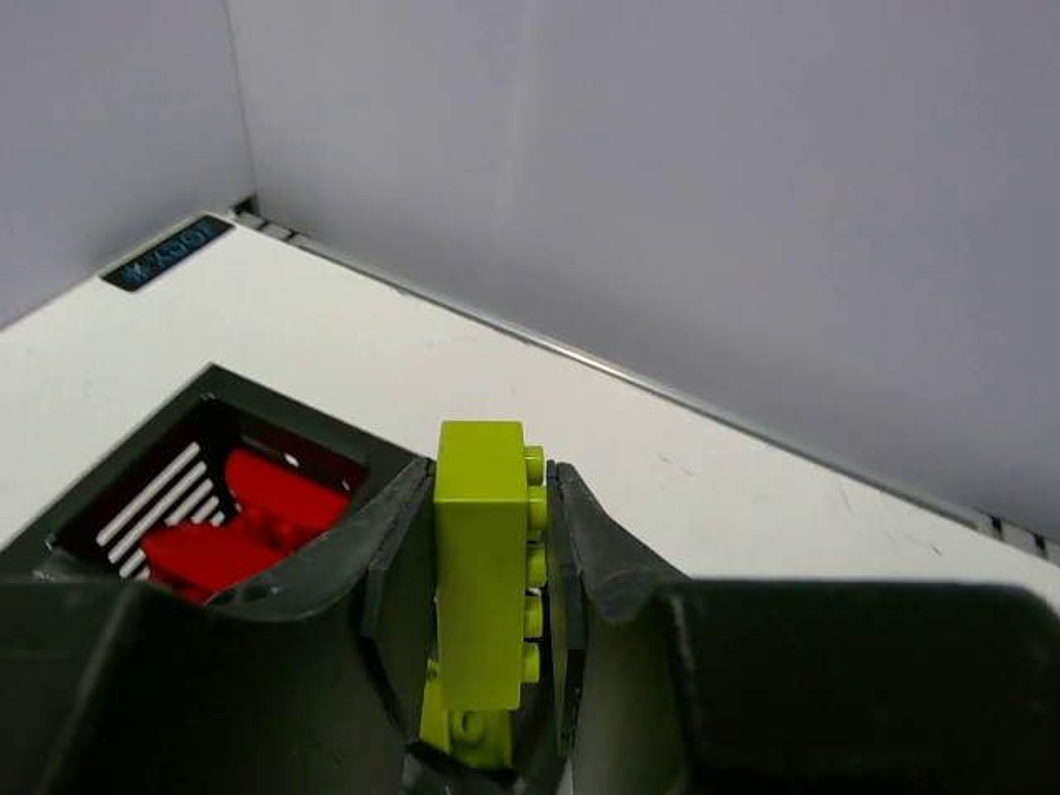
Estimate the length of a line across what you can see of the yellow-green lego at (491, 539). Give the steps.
Actual size ≈ 7.1 cm
Edges: (491, 423), (491, 709)
Apparent size = 709 - 423 = 286 px
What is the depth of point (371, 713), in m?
0.08
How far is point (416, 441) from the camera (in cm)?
41.9
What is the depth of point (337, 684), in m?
0.06
